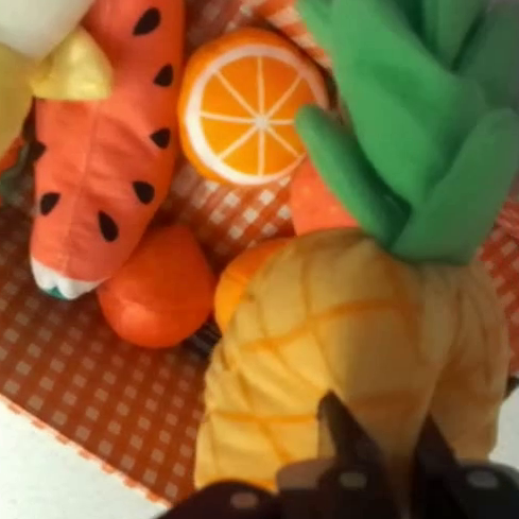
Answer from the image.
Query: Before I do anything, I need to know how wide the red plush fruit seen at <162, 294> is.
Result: 1.9in
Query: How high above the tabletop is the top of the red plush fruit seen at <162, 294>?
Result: 2.4in
